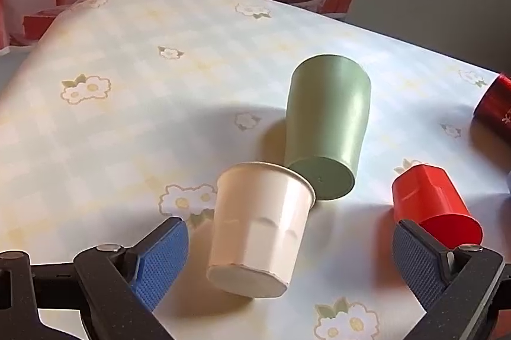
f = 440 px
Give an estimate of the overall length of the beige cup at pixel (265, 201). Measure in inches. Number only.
3.1
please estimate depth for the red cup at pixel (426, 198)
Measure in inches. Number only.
11.5
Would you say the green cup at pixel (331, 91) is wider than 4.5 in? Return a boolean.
false
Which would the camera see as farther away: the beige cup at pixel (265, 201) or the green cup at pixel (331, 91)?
green cup
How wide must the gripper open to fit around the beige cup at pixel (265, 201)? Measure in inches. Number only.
2.0
